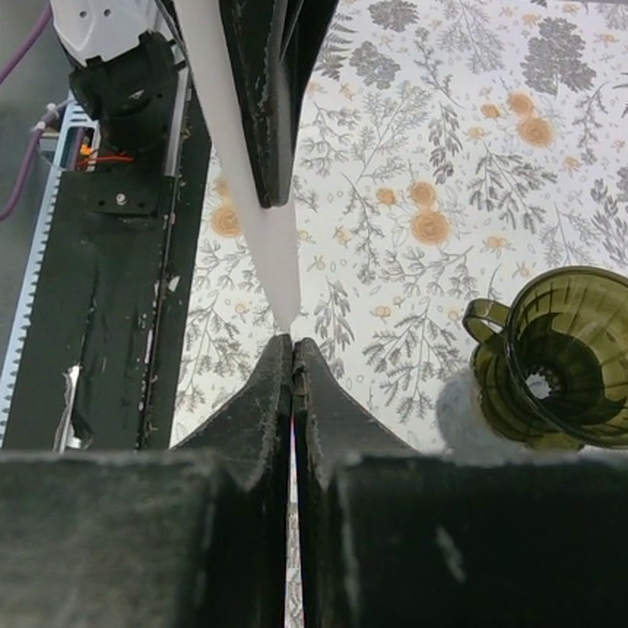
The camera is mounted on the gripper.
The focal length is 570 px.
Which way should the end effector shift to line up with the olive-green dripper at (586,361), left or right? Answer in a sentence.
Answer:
The answer is right.
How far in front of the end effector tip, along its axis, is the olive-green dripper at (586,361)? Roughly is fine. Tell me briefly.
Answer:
Something like 11 cm.
